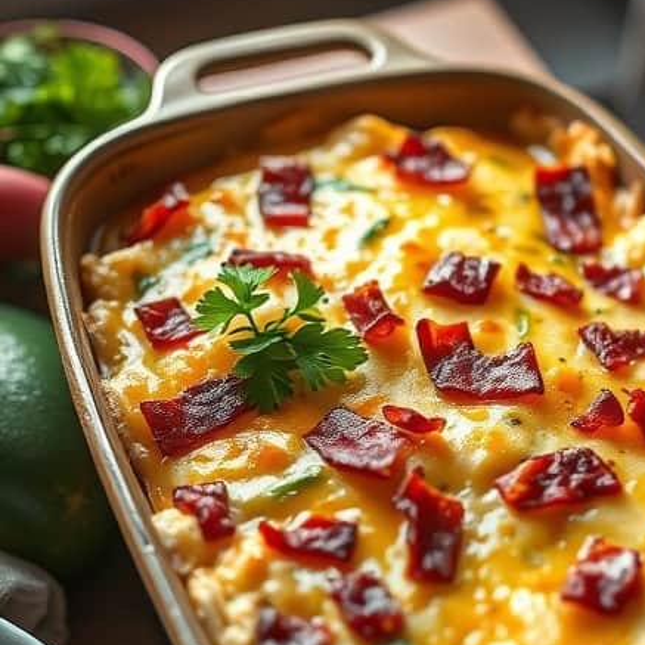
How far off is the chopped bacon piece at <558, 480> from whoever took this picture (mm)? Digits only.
801
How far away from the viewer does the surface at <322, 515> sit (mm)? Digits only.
800
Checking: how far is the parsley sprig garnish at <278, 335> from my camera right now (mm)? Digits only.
830
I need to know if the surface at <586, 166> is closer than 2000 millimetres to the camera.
yes
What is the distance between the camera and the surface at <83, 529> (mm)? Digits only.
872
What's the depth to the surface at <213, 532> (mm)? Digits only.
792
